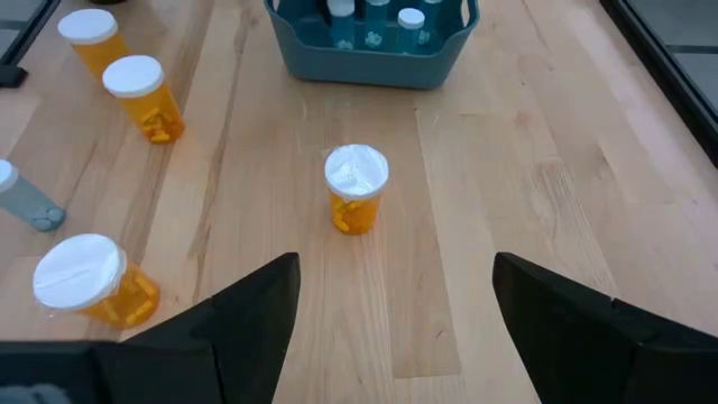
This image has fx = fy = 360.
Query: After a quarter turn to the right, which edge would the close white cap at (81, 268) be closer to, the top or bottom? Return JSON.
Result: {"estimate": "top"}
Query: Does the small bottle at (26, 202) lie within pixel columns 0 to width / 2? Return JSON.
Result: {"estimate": "yes"}
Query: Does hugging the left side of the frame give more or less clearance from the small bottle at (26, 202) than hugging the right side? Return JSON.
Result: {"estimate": "less"}
